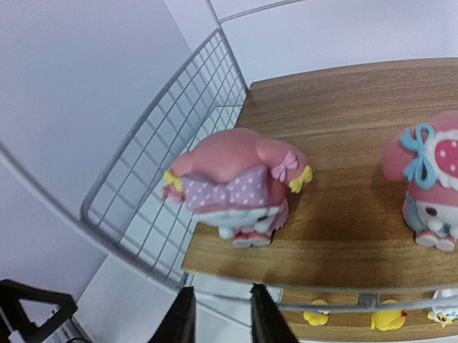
To make the pink toy at (231,180) as far from the camera as the yellow toy at (318,318), which way would the pink toy at (231,180) need to move, toward the camera or away from the camera? Away from the camera.
Which side of the pink toy at (231,180) would I tap, left or right as seen in the image, to move it farther from the yellow toy at (318,318)? Right.
Which way would you flick the pink toy at (231,180), right or left from the camera's view, to widen its gap to the yellow toy at (318,318)? Left.
If the camera fired its flash, would the yellow toy at (318,318) catch less of that light than the pink toy at (231,180)? Yes.
